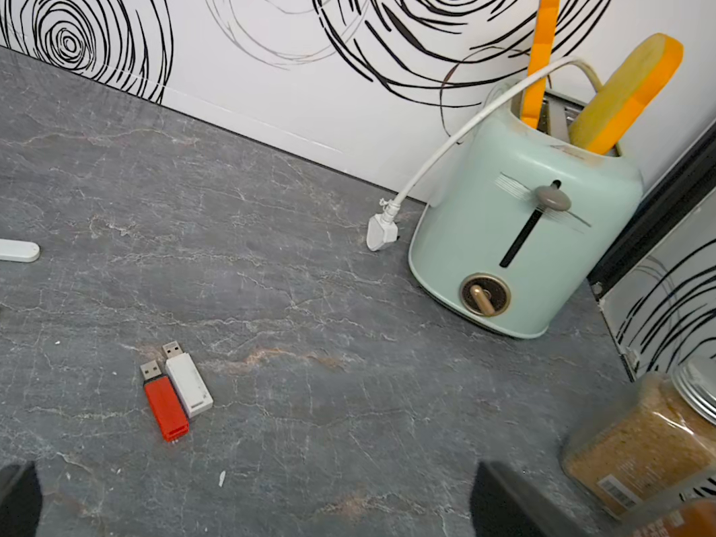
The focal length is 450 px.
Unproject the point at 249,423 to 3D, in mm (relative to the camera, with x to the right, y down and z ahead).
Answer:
(-76, 99, 312)

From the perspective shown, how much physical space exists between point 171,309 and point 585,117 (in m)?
0.41

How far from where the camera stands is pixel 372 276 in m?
0.47

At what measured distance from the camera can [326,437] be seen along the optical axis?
1.080 ft

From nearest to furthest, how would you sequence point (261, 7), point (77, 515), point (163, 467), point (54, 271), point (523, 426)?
point (77, 515) → point (163, 467) → point (54, 271) → point (523, 426) → point (261, 7)

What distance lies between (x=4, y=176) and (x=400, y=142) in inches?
18.02

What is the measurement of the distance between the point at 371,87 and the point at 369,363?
333 millimetres

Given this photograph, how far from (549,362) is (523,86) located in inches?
9.29

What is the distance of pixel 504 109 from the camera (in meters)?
0.41

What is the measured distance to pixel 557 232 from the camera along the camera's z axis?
0.39 meters

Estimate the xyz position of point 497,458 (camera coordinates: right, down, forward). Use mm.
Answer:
(97, 129, 379)

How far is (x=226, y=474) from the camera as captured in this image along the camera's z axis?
283 millimetres

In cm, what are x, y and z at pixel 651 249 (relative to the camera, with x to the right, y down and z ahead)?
(33.2, -2.5, 62.2)

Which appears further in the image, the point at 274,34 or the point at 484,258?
the point at 274,34

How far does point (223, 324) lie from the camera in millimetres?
355

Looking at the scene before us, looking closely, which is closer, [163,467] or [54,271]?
[163,467]

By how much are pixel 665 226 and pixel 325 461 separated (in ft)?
1.60

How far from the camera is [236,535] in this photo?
0.27 meters

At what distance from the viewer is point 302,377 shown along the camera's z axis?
1.164 feet

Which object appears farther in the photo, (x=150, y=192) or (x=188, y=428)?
(x=150, y=192)

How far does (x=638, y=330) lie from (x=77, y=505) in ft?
1.97

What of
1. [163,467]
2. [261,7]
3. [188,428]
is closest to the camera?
[163,467]

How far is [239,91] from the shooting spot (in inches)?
22.44
